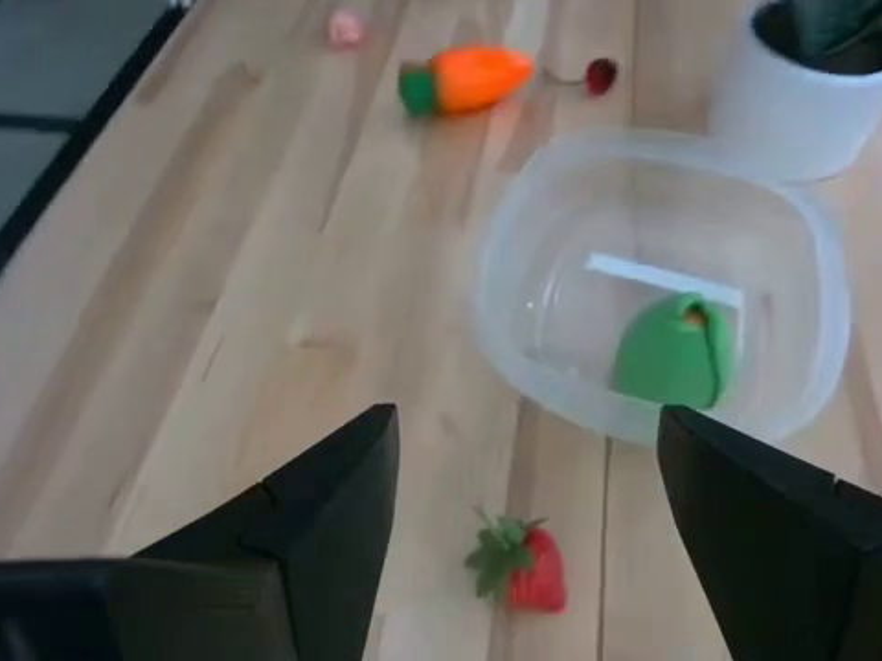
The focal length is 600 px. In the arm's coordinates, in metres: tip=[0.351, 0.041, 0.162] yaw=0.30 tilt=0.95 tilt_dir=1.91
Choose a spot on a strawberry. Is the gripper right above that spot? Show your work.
Strawberry: at (517, 560)
Where the gripper would land: (533, 585)
Gap right in the image ≈ -0.006 m
Gap up in the image ≈ 0.008 m
Image right, in the arm's axes = (cos(yaw), sin(yaw)) = (cos(0.30), sin(0.30)) = (0.955, 0.296)
Image up, in the arm's axes = (-sin(yaw), cos(yaw)) = (-0.296, 0.955)
Move = gap right * image right + gap up * image up = -0.006 * (0.955, 0.296) + 0.008 * (-0.296, 0.955) = (-0.008, 0.006) m
New position = tip + move = (0.351, 0.041) + (-0.008, 0.006) = (0.343, 0.047) m
Distance to move = sqrt((-0.008)^2 + 0.006^2) = 0.010 m
Lined up (within 0.02 m)? 0.010 < 0.02, so yes
